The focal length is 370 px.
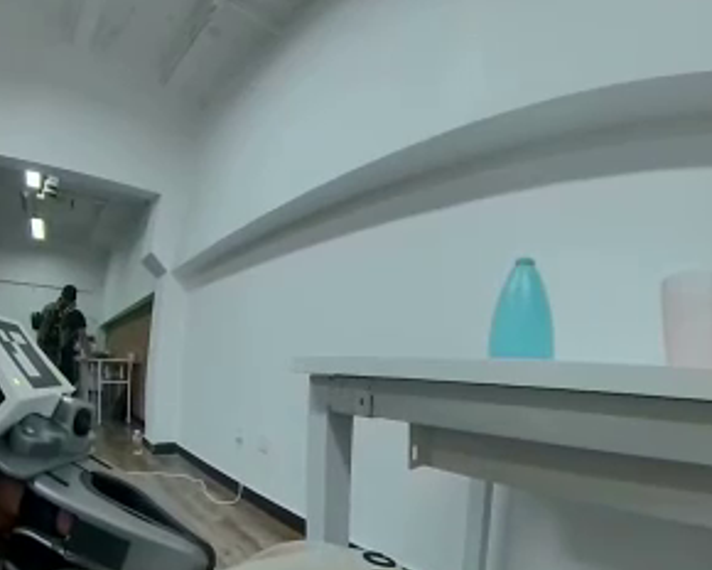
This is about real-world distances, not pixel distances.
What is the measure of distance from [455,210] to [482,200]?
0.101 metres

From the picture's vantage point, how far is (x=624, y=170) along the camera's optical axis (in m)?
0.849

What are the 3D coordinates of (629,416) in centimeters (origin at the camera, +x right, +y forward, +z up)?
(21.5, 23.0, -9.2)

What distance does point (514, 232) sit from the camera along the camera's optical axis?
1.053 meters

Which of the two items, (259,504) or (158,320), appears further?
(158,320)

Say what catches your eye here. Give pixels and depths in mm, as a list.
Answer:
- pale pink cup (696,318): 260 mm
- teal container (524,308): 412 mm
- white table (691,401): 199 mm

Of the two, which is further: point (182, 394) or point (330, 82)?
point (182, 394)

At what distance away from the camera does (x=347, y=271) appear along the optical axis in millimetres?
1584

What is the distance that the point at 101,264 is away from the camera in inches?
203.96

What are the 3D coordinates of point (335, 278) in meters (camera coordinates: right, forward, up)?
(-0.089, 1.634, 0.027)

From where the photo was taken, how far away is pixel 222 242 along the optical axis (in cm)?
240.3

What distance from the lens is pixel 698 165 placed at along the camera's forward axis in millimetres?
706

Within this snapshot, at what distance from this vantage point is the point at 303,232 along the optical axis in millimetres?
1928

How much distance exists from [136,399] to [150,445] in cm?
141.2

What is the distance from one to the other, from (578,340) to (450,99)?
2.773ft

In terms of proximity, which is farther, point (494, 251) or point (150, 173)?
point (150, 173)

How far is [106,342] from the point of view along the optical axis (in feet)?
16.286

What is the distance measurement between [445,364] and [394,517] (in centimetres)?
100.7
